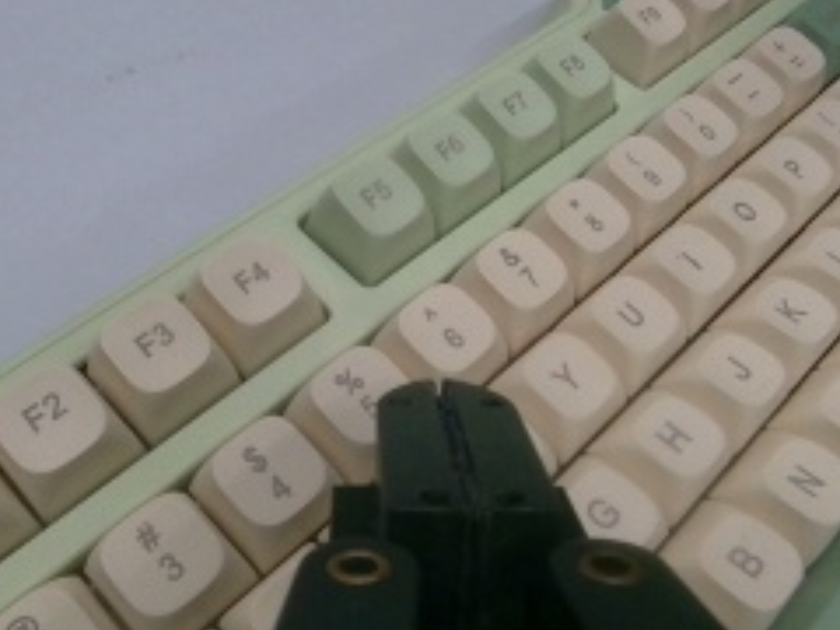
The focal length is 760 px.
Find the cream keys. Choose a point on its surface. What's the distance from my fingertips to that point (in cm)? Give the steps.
Where the fingertips would meet: at (422, 453), depth ≈ 11.4 cm
Cream keys: at (561, 379), depth ≈ 12.4 cm
Ahead = object depth − fingertip depth = 12.4 − 11.4 = 1.0 cm
Right of the fingertips ≈ 2.4 cm
Down from the fingertips ≈ -1.1 cm
Distance = √(ahead² + right² + down²) = √(1.0² + 2.4² + (-1.1)²) = 2.8 cm
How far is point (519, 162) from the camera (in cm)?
14.9
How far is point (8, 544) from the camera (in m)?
0.107
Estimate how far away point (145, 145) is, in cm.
19.4
